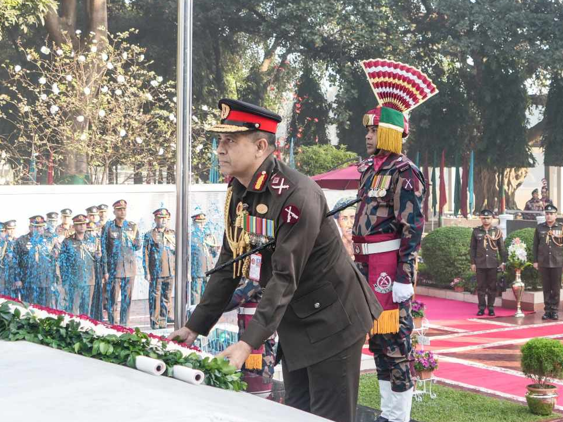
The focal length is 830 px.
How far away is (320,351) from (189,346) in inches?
21.2

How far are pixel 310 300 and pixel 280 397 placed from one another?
2.08 meters

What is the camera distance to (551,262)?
12.7 metres

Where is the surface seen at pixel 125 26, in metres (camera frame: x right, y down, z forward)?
(-3.66, -4.35, 19.60)

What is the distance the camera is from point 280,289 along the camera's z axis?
287cm

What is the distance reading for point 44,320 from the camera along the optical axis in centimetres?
277

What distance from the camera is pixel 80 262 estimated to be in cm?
1035

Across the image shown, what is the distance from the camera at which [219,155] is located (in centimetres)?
315

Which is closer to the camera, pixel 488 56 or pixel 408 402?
pixel 408 402

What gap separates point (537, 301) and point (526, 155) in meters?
11.3

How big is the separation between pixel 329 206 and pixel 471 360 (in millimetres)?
4207

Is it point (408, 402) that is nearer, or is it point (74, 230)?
point (408, 402)

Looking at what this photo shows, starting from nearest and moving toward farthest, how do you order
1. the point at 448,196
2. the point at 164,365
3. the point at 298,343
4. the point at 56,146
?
the point at 164,365 < the point at 298,343 < the point at 56,146 < the point at 448,196

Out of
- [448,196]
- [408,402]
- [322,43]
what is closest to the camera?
[408,402]

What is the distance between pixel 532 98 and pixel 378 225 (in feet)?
69.0

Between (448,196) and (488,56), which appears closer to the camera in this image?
(488,56)

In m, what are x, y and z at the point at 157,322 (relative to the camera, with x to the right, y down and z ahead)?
(-1.57, 1.42, 10.57)

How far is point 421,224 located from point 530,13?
1931 centimetres

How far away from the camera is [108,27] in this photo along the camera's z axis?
63.1ft

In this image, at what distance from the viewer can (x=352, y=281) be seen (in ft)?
10.6

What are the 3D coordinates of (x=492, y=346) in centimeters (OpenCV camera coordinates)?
(258, 166, 1017)

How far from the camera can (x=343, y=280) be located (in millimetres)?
3187

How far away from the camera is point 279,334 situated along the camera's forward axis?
10.7ft
